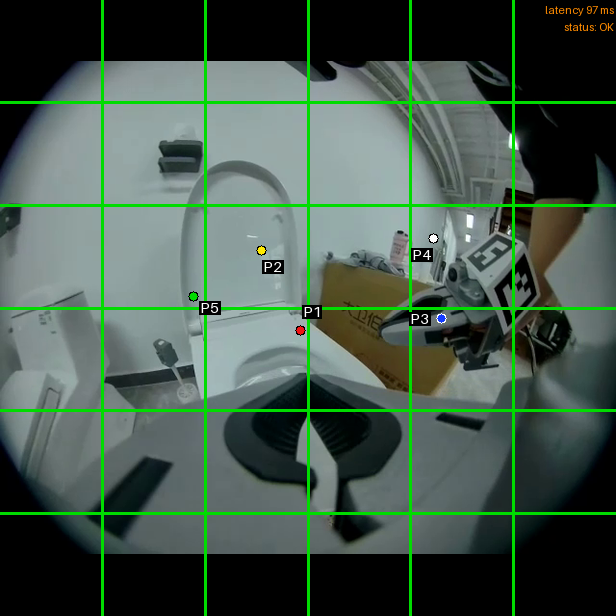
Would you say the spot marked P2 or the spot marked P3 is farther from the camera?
spot marked P2
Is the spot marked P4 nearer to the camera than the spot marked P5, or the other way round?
spot marked P5
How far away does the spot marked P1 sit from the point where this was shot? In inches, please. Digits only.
17.6
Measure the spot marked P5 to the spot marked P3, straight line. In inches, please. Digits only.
20.4
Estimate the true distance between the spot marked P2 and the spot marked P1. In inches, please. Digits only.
11.6
